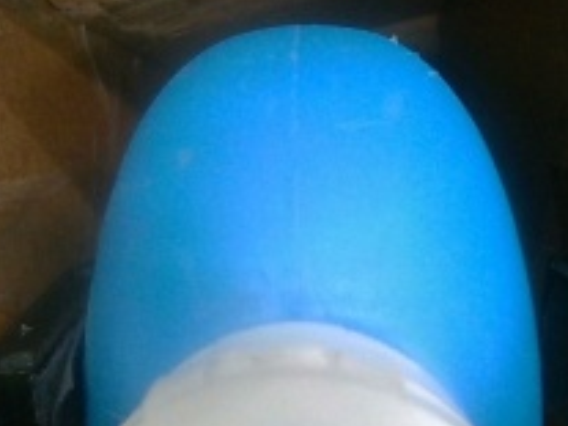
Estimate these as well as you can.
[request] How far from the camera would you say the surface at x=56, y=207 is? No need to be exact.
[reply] 10 centimetres.
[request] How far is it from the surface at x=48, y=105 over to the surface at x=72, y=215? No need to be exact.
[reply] 2 centimetres.
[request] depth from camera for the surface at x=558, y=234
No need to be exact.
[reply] 11 centimetres.
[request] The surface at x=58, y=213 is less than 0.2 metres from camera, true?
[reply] Yes.
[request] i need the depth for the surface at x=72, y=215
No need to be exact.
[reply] 11 centimetres.
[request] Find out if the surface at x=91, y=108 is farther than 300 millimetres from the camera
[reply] No.
